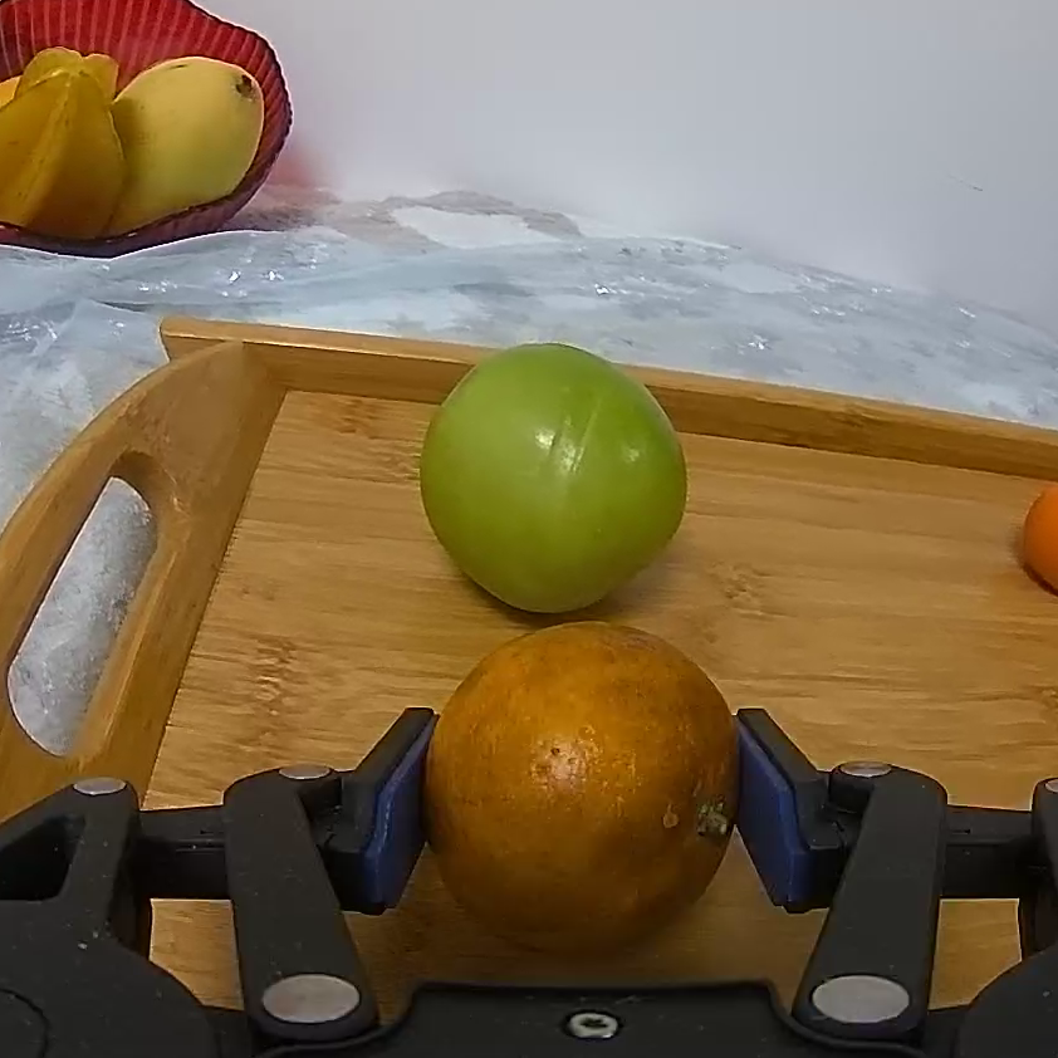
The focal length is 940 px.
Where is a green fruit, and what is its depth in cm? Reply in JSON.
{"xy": [549, 460], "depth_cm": 19.5}
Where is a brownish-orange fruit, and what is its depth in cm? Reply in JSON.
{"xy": [578, 799], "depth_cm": 11.5}
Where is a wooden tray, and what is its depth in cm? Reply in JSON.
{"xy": [843, 578], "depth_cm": 25.7}
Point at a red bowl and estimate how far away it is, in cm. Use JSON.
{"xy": [131, 23], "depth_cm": 45.6}
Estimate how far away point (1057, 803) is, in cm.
9.0
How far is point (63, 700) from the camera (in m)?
0.17
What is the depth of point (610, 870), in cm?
11.5
